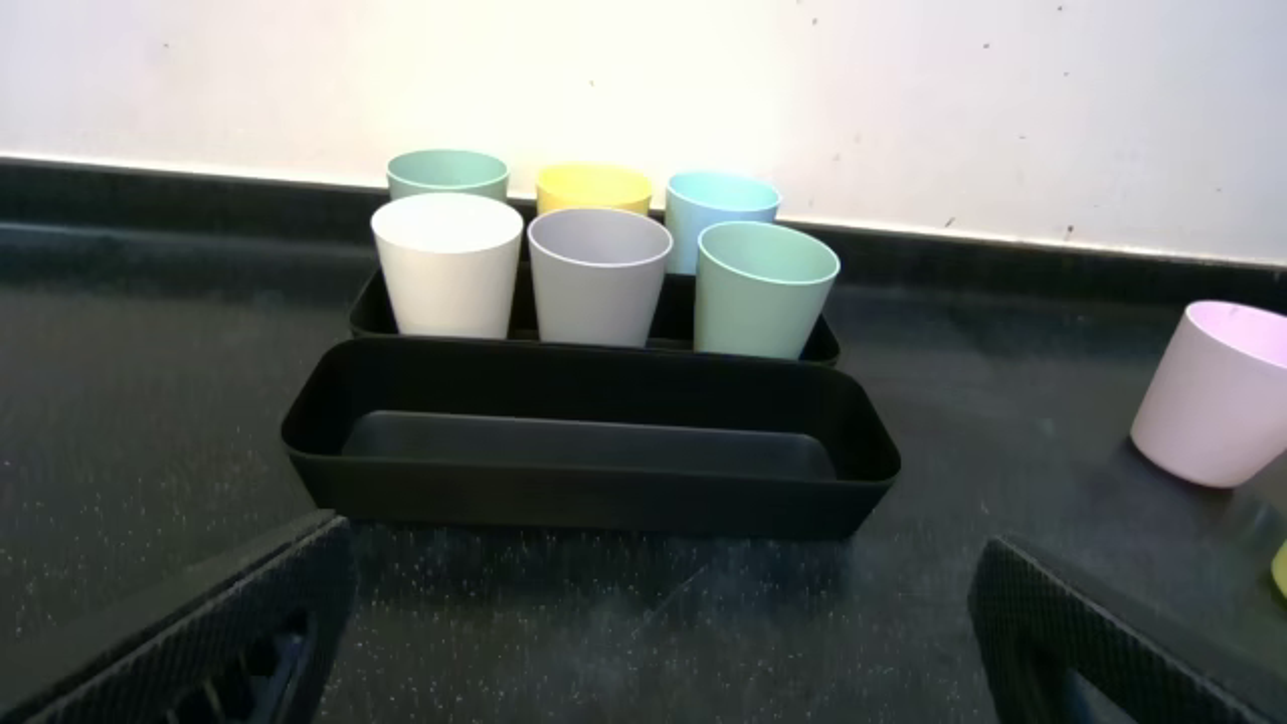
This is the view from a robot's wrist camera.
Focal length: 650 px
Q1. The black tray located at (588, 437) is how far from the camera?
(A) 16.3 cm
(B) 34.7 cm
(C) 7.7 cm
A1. (B)

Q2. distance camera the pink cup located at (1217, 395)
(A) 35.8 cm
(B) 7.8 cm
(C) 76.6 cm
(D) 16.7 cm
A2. (A)

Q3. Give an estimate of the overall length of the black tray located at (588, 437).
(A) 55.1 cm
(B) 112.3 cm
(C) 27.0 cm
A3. (C)

